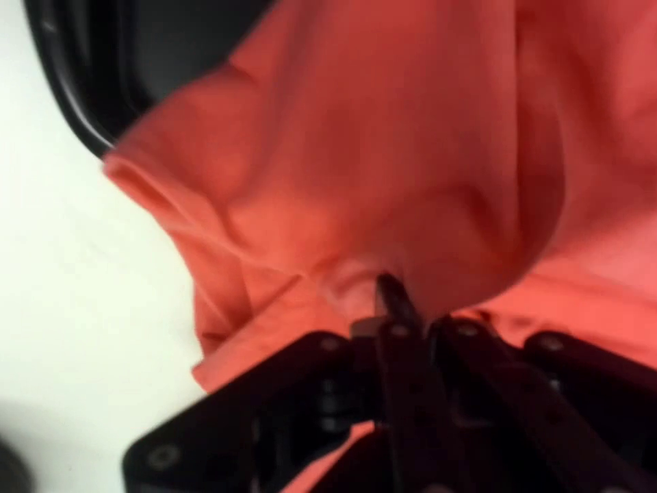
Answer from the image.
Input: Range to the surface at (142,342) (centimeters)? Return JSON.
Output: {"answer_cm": 28.9}
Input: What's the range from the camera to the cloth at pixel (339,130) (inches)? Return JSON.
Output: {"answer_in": 7.0}
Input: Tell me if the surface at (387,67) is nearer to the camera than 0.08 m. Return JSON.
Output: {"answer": false}
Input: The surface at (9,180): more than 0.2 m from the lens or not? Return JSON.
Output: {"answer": true}
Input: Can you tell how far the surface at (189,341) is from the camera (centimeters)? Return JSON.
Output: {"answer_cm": 28.7}
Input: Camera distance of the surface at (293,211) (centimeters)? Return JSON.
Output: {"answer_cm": 18.0}
